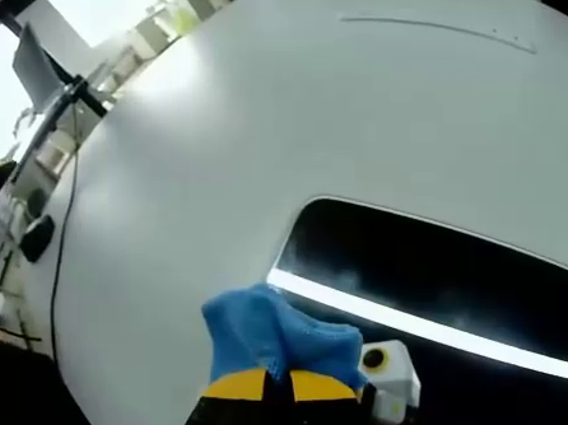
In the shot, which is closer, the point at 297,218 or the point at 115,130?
the point at 297,218

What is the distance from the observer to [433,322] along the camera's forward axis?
0.112 m

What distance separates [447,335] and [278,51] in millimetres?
364

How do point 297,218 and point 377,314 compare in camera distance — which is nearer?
point 377,314

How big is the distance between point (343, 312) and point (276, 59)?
31.1 cm

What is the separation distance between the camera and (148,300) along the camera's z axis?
18.1 cm

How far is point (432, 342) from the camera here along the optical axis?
0.107 metres

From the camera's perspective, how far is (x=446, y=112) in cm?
18.3

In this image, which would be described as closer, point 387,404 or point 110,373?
point 387,404

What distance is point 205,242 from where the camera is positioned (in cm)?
19.1

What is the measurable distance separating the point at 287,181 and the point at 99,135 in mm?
447

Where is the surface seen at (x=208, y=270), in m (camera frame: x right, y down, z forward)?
(-0.052, 0.040, 0.178)

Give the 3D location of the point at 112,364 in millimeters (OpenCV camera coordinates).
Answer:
(-141, 121, 161)

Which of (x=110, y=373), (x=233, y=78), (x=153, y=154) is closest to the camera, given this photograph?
(x=110, y=373)

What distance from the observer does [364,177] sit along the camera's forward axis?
17.5cm

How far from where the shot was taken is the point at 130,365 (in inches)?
6.15

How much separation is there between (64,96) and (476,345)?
0.805 meters

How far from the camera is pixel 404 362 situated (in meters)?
0.103

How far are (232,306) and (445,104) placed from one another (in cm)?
22.4

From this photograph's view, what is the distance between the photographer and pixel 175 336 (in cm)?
15.9

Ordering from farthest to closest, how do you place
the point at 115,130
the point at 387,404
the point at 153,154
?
the point at 115,130 → the point at 153,154 → the point at 387,404

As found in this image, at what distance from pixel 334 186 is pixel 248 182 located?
0.219ft

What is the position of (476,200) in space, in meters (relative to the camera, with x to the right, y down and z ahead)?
(0.124, -0.012, 0.141)
